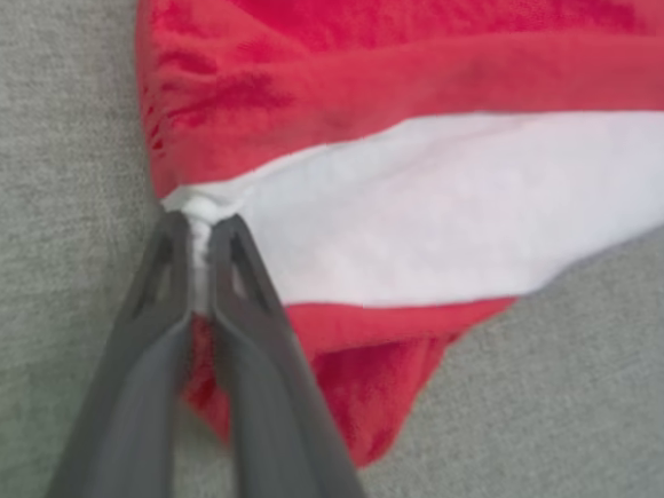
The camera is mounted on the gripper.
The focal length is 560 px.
Q1. Let me know the depth of the spot at (570, 29).
A: 0.340 m
B: 0.033 m
C: 0.157 m
D: 0.072 m
A1. C

Q2. Need depth of the spot at (597, 88) from the camera.
A: 0.158 m
B: 0.226 m
C: 0.111 m
A2. A

Q3. How far are the spot at (570, 29) and the spot at (275, 88) from each other?
A: 0.053 m
B: 0.158 m
C: 0.092 m
A3. C

Q4. Camera-to-spot at (376, 147) range?
A: 0.129 m
B: 0.040 m
C: 0.072 m
A4. A

Q5. I'd like the distance from the camera to the spot at (530, 173).
A: 0.283 m
B: 0.148 m
A5. B

Q6. depth of the spot at (294, 65)
A: 0.115 m
B: 0.252 m
A6. A

Q7. what depth is the spot at (275, 88) at
A: 0.192 m
B: 0.109 m
C: 0.337 m
D: 0.062 m
A7. B

